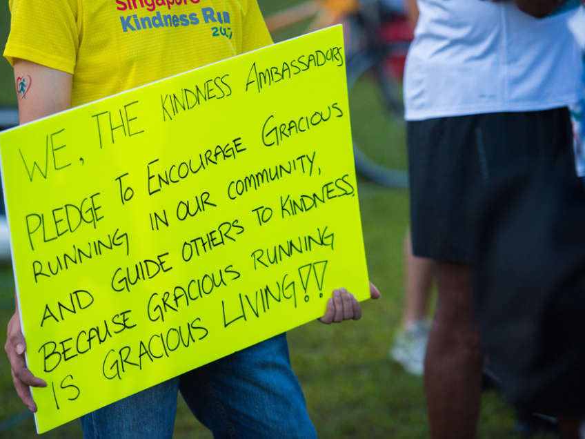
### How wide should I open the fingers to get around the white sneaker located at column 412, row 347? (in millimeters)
88 mm

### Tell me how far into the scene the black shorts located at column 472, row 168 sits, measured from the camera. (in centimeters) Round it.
206 cm.

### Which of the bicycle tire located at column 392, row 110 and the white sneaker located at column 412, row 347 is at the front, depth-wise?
The white sneaker.

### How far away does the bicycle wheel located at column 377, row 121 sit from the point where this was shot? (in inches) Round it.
About 204 in.

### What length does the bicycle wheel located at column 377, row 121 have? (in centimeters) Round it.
It's 64 cm long.

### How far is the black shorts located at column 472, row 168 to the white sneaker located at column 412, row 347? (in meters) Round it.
My estimate is 0.91 m.

